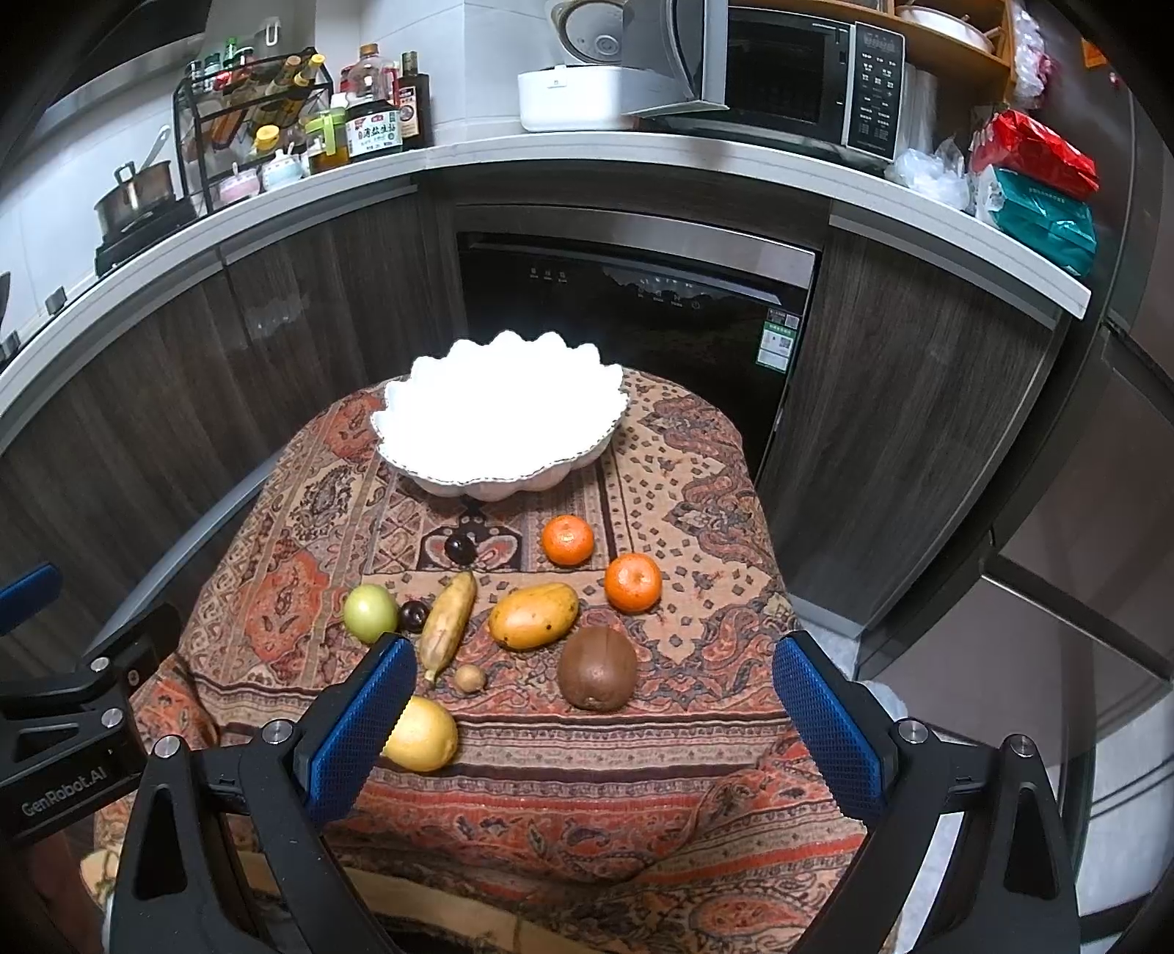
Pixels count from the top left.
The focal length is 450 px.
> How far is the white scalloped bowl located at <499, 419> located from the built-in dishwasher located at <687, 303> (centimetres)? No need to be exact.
30 cm
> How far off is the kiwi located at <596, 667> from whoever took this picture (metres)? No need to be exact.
0.29 m
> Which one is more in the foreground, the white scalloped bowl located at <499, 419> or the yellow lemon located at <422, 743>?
the yellow lemon
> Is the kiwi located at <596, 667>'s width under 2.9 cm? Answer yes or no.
no
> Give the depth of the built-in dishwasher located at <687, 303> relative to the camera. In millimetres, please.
568 mm
